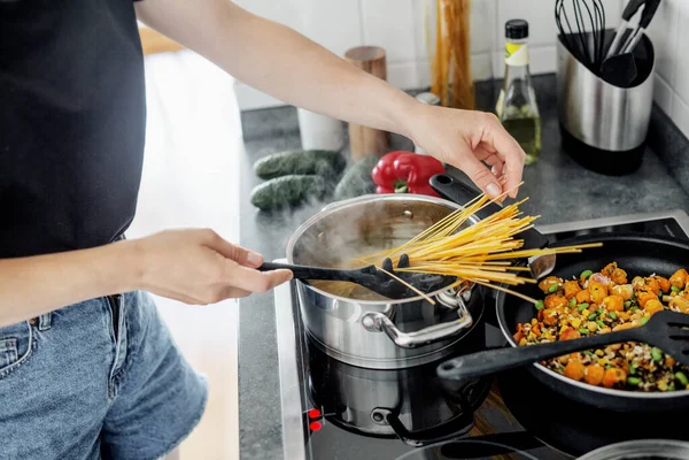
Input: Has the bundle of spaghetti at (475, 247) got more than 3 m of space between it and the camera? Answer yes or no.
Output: No
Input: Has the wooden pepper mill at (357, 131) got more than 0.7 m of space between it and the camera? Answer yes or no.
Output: Yes
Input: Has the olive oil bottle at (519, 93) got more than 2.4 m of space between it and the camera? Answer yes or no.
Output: No
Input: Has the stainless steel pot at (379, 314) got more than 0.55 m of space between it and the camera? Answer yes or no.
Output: Yes
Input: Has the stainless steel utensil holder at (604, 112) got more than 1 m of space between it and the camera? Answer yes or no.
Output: Yes
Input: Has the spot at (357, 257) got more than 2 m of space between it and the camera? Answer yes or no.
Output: No
